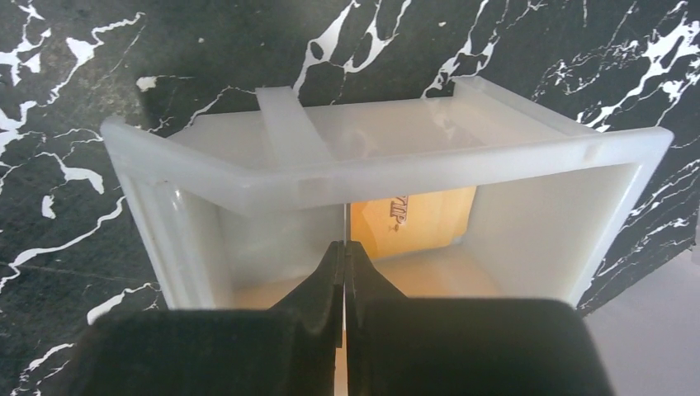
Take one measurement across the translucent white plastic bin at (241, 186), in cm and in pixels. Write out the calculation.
Actual size ≈ 18.6 cm
Edges: (126, 194), (641, 189)
Size in pixels = √((641 - 126)² + (194 - 189)²) = 515 px
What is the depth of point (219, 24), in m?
0.130
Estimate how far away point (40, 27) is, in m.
0.115
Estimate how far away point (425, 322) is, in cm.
3.2
